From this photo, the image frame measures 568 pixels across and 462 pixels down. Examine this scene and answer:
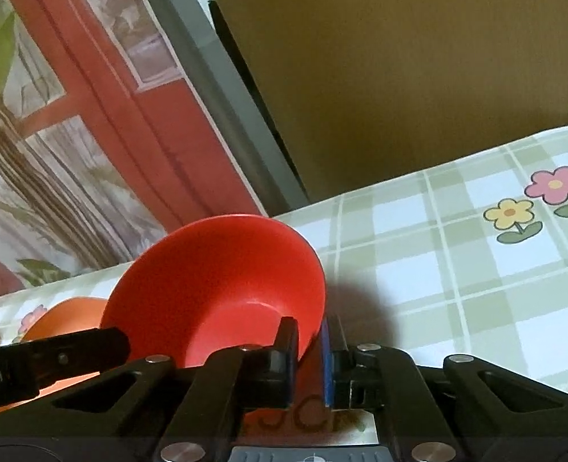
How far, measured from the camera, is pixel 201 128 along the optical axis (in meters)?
0.325

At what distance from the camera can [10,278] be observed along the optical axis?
0.513 meters

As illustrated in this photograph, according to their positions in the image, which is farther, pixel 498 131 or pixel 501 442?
pixel 498 131

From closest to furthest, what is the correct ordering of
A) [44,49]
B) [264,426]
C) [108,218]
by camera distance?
[264,426]
[44,49]
[108,218]

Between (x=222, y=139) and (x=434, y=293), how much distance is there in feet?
0.657

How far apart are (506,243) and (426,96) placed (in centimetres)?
14.6

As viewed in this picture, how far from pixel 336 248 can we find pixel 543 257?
0.422 ft

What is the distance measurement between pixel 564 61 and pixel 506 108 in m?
0.063

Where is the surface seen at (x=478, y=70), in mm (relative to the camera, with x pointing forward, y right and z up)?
(282, 143, 120)

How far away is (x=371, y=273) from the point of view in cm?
24.4

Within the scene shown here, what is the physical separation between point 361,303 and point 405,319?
29mm

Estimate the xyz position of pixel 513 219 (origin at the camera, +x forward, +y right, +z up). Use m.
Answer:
(0.225, 0.132, 0.007)

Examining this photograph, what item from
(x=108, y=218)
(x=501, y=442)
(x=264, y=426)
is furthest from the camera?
(x=108, y=218)

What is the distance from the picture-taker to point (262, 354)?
0.101 metres

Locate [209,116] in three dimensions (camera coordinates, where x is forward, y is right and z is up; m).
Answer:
(0.317, -0.058, 0.087)

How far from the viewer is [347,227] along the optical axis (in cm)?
28.8

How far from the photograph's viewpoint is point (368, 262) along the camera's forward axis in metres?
0.251

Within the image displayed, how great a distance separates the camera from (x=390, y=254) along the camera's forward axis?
0.249 meters

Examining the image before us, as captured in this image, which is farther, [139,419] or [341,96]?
[341,96]

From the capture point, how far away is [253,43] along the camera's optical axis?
0.300 meters

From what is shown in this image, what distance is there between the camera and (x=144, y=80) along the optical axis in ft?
0.998

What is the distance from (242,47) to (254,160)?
0.094 meters

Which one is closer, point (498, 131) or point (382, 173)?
point (498, 131)
